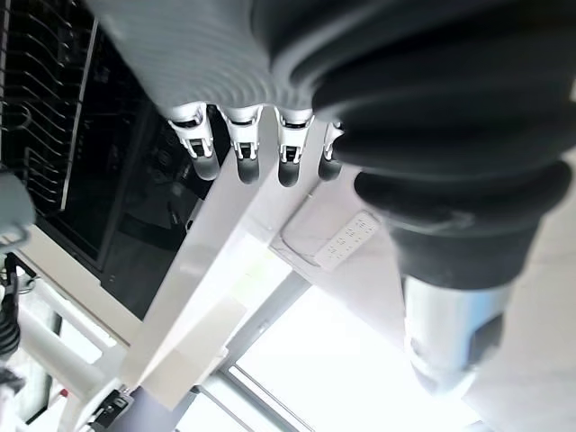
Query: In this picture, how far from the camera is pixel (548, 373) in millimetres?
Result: About 694 millimeters.
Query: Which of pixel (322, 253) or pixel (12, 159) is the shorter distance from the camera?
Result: That's pixel (12, 159).
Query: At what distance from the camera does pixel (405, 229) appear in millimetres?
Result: It's about 65 millimeters away.
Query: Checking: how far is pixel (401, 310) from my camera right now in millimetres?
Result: I'd estimate 818 millimeters.
